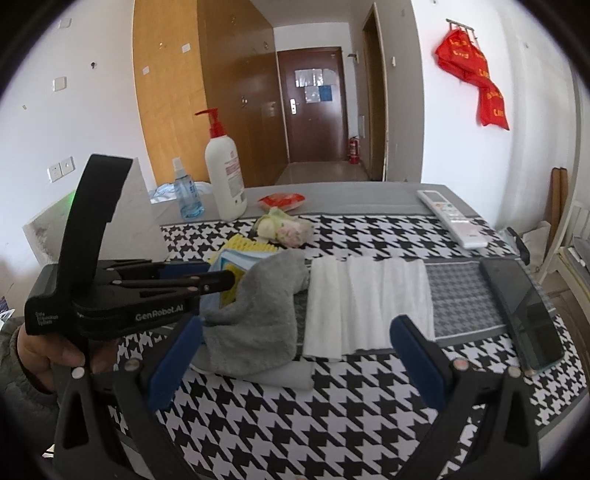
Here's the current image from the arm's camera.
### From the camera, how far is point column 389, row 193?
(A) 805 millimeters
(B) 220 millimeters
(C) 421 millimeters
(C) 421 millimeters

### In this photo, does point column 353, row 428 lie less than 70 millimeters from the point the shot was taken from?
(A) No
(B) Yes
(A) No

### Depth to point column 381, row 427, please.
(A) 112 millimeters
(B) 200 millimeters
(A) 112 millimeters

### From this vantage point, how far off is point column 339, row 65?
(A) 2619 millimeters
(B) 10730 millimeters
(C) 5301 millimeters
(A) 2619 millimeters

